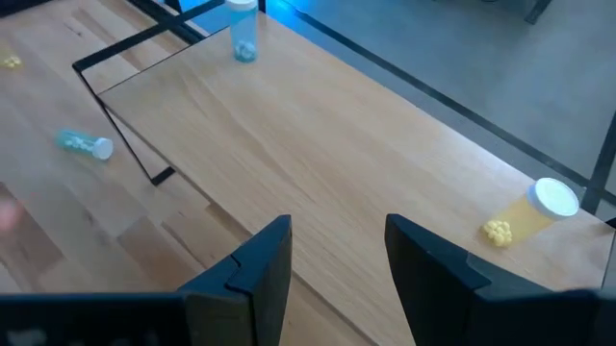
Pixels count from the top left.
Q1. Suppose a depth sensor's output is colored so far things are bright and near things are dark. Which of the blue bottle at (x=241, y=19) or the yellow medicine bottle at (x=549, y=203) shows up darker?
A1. the yellow medicine bottle

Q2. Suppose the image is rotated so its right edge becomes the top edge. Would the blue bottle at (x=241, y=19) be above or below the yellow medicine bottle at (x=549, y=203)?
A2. below

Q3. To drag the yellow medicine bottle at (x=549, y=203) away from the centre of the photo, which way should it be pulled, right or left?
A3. right

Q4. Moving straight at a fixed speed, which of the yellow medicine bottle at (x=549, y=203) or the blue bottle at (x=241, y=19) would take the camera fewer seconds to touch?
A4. the yellow medicine bottle

